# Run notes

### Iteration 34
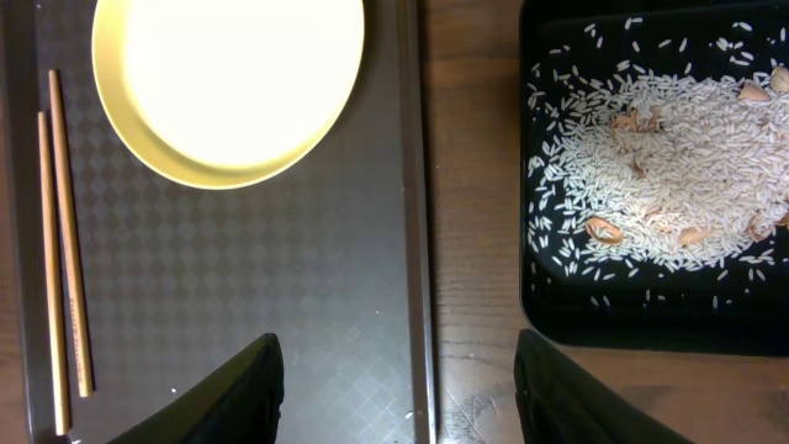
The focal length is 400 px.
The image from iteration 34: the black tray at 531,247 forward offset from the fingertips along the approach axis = 135 millimetres

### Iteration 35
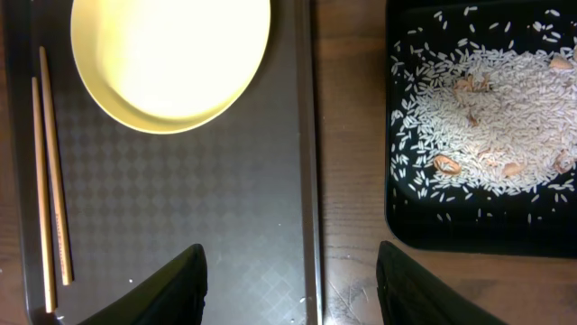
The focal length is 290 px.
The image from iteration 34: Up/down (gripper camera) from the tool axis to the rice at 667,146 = up

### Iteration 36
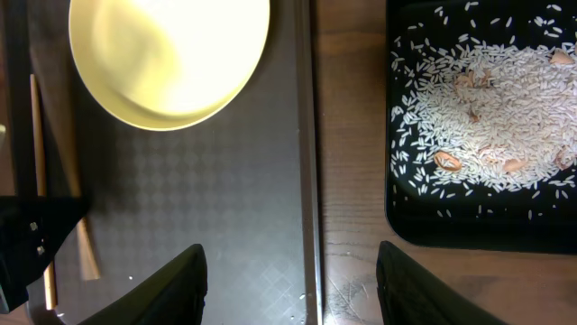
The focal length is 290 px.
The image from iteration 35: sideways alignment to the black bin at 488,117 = right 147 millimetres

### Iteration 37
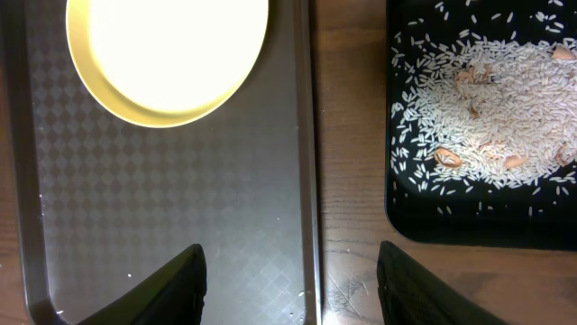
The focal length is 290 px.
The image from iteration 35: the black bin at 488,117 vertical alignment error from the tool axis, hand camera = up 12 millimetres
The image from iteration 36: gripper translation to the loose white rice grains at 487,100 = right 146 millimetres, up 24 millimetres, forward 139 millimetres
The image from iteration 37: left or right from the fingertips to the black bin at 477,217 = right
